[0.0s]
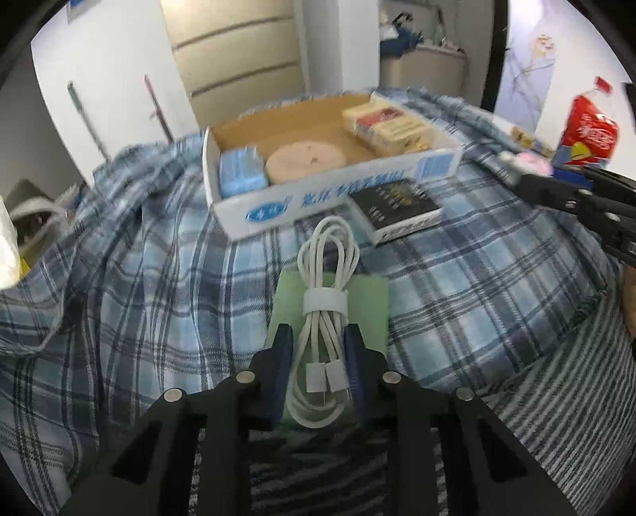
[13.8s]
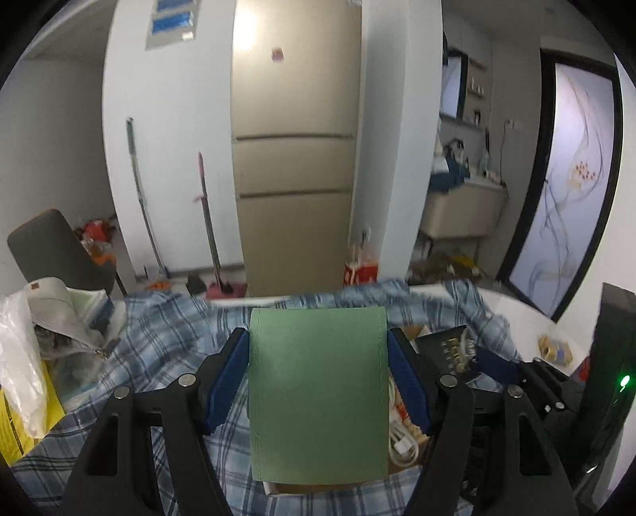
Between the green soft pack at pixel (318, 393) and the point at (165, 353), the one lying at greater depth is the point at (165, 353).
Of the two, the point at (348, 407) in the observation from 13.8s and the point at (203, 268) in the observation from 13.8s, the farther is the point at (203, 268) in the observation from 13.8s.
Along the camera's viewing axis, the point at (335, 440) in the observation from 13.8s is 9.8cm out.
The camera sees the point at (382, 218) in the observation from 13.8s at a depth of 134.0cm.
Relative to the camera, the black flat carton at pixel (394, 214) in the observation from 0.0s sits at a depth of 16.6cm.
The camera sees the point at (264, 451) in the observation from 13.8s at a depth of 9.4cm.
